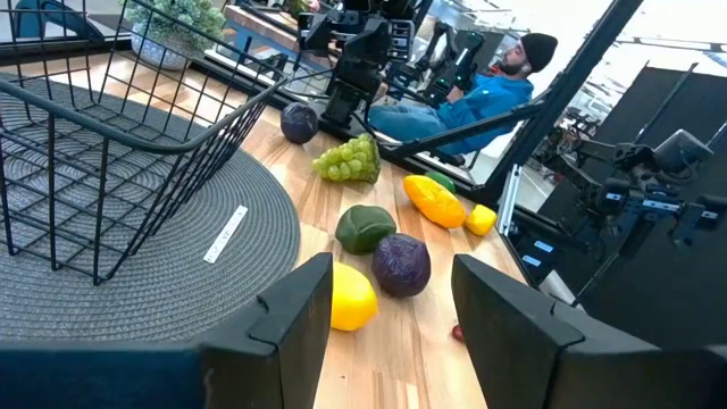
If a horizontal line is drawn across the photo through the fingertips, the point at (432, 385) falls below it.
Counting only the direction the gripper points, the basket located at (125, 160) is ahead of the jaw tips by 25 cm.
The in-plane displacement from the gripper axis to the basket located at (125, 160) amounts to 25 cm left and 2 cm down.
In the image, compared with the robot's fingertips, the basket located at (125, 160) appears higher.
